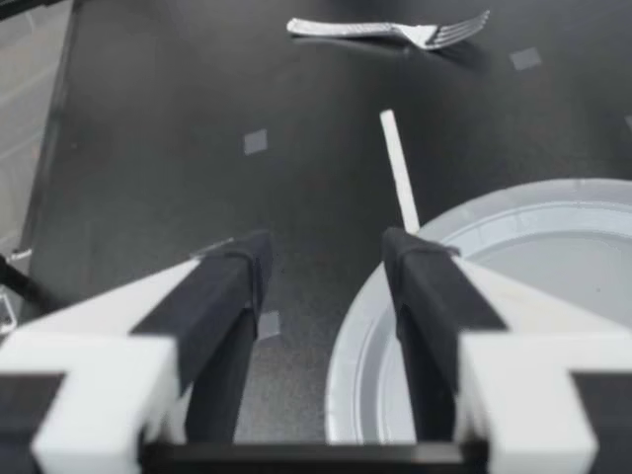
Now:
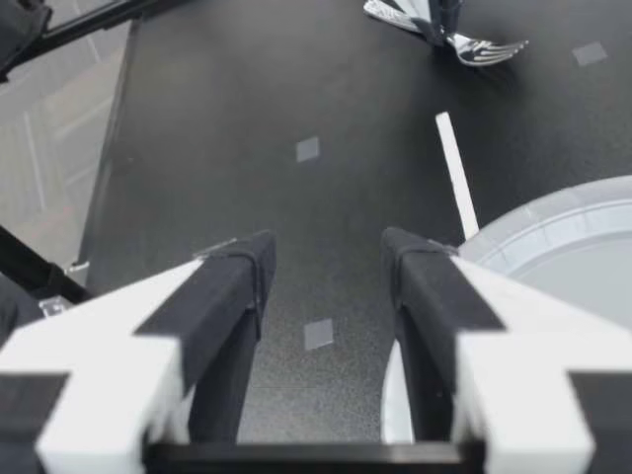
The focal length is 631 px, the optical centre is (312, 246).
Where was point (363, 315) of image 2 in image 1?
[309, 308]
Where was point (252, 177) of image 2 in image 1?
[200, 167]
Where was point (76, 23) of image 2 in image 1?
out of view
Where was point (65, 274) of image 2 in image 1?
[7, 262]
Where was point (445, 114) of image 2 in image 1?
[389, 112]
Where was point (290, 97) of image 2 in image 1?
[238, 87]
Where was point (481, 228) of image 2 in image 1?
[421, 226]
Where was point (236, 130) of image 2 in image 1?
[183, 119]
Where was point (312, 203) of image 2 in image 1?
[260, 196]
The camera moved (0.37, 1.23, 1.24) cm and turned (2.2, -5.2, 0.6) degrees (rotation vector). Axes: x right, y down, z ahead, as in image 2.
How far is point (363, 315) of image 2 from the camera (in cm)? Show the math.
In image 1: (309, 308)
Lens distortion: small
Corrected for the turn = (309, 308) rotated by (-2.2, 5.2, -0.6) degrees = (367, 333)
Shift in y = 333 − 315 = 18 px
Pixels from centre = 333 − 246 = 87 px
Depth = (focal length × move down − pixels from centre × move ahead) / shift = (631 × 1.23 − 87 × 1.24) / 18 = (776.13 − 107.88) / 18 = 668.25 / 18 = 37.1 cm
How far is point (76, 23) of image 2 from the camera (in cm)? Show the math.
In image 1: out of view, so can't triangulate
Depth by eye ≈ 76.7 cm
